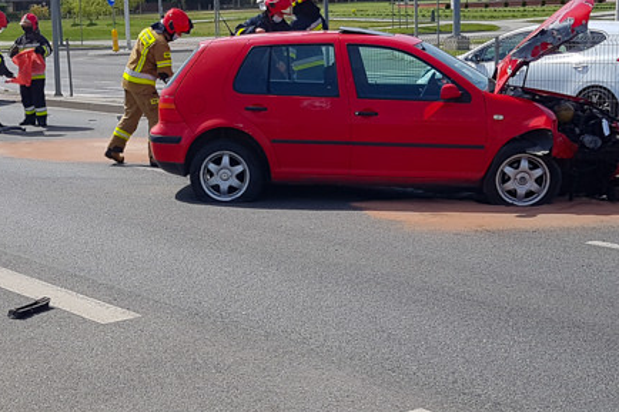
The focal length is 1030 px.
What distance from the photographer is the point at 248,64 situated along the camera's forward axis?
9.97 metres

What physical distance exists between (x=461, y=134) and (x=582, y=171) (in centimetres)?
125

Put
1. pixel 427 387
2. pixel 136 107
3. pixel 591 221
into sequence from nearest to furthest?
pixel 427 387
pixel 591 221
pixel 136 107

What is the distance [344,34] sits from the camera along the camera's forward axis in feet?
32.2

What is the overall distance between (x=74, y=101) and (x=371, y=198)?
39.3 feet

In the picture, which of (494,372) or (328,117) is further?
(328,117)

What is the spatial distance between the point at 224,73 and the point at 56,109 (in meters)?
11.9

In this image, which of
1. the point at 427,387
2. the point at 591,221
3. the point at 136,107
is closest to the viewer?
the point at 427,387

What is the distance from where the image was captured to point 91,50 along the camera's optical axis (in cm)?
5366

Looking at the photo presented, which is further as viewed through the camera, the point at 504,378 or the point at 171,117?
the point at 171,117

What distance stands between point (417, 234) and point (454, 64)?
2.06 meters

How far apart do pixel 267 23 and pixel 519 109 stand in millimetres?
4058

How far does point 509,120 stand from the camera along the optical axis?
9492 mm

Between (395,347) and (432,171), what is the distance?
13.5 ft

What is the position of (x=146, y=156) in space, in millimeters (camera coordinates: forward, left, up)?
(13693, 2200, 674)

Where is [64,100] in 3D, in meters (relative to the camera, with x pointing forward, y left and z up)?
(21.12, 5.13, 2.22)

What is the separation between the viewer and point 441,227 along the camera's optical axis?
888 cm

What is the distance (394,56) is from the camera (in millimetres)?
9672

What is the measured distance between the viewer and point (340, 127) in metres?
9.72

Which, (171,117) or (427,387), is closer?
(427,387)

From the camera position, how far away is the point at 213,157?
396 inches

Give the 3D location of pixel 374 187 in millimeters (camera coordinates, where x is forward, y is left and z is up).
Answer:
(10962, -676, 200)

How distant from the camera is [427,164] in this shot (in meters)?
9.63
